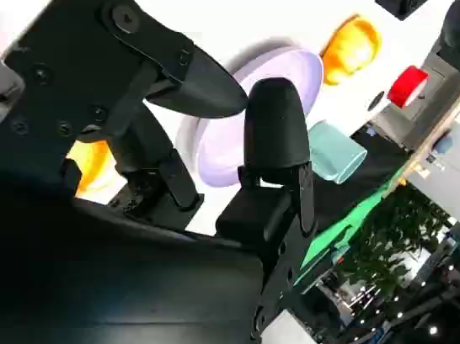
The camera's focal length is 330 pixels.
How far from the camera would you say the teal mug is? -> I'd say 563 millimetres.
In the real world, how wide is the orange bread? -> That'd be about 82 millimetres.
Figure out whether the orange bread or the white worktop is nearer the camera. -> The white worktop is closer.
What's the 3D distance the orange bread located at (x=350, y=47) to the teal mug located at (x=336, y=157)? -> My estimate is 202 millimetres.
